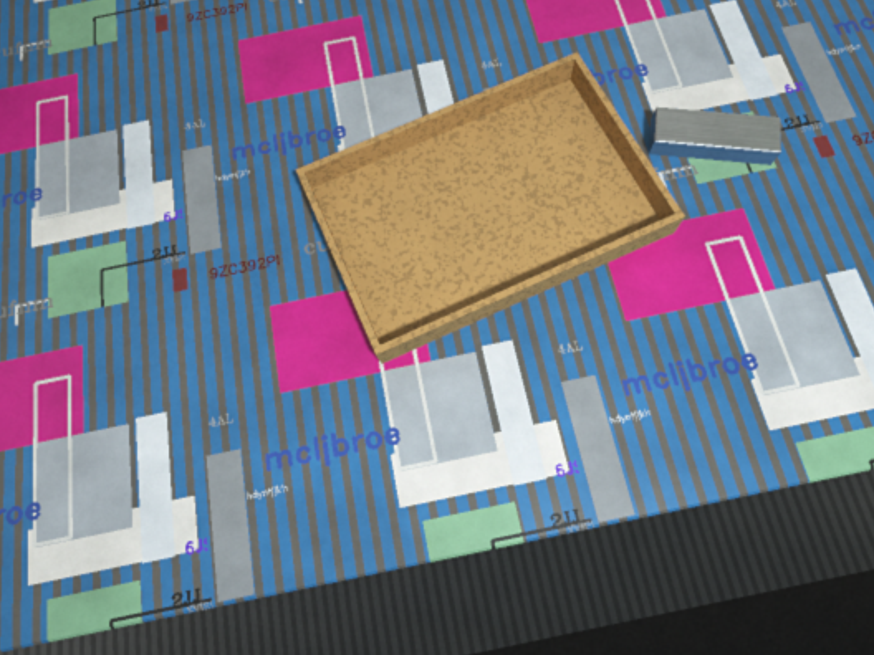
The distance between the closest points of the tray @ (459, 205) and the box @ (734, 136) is 1.9 centimeters.
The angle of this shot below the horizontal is 72 degrees.
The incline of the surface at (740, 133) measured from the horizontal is 0 degrees.
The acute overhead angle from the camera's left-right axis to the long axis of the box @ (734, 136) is 8 degrees.
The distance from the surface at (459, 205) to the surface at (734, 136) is 23.8 centimeters.
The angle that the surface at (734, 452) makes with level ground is 0 degrees.
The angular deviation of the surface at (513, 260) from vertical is 90 degrees.
